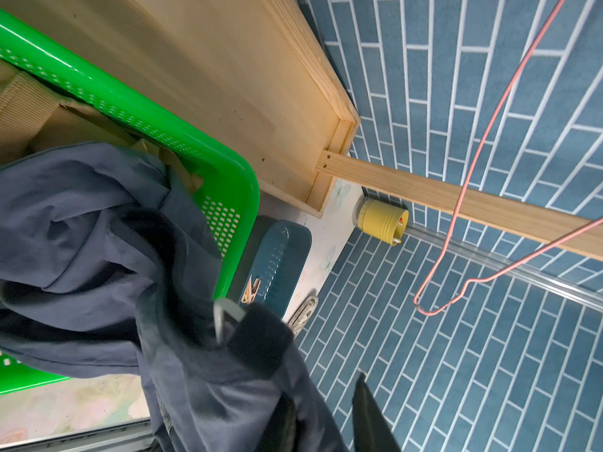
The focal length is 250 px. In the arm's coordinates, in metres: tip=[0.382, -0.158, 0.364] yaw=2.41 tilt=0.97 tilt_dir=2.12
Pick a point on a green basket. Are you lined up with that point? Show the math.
Green basket: at (227, 198)
Going straight down, the gripper lands at: (65, 179)
Gap right in the image: about 0.142 m
Gap up in the image: about -0.090 m
Image right, in the arm's axes = (cos(yaw), sin(yaw)) = (cos(2.41), sin(2.41)) = (-0.744, 0.668)
Image up, in the arm's axes = (-sin(yaw), cos(yaw)) = (-0.668, -0.744)
Move = gap right * image right + gap up * image up = 0.142 * (-0.744, 0.668) + (-0.090) * (-0.668, -0.744) = (-0.046, 0.162) m
Goal = tip + move = (0.382, -0.158) + (-0.046, 0.162) = (0.336, 0.004) m
Distance to move = sqrt((-0.046)^2 + 0.162^2) = 0.168 m
Lined up (within 0.02 m)? 0.168 >= 0.02, so no
